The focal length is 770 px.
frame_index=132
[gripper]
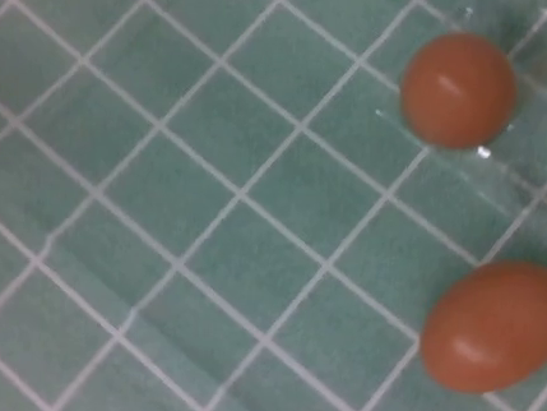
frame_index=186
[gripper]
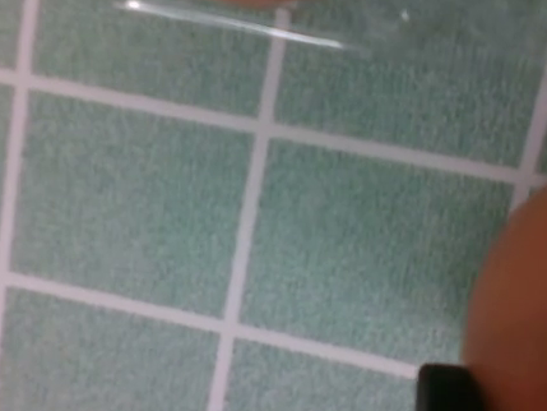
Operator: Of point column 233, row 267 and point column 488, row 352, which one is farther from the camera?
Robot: point column 233, row 267
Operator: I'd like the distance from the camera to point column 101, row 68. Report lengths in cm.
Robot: 14.8 cm
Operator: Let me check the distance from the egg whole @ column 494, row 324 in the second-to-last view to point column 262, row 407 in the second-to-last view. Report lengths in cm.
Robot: 9.8 cm
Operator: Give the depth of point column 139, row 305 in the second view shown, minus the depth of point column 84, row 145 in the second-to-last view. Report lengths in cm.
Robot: -18.9 cm
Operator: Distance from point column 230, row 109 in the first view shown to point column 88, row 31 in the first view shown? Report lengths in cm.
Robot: 7.6 cm
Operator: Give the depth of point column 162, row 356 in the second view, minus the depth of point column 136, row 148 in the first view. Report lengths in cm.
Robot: -18.6 cm
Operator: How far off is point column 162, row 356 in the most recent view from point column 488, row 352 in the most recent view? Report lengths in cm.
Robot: 7.1 cm
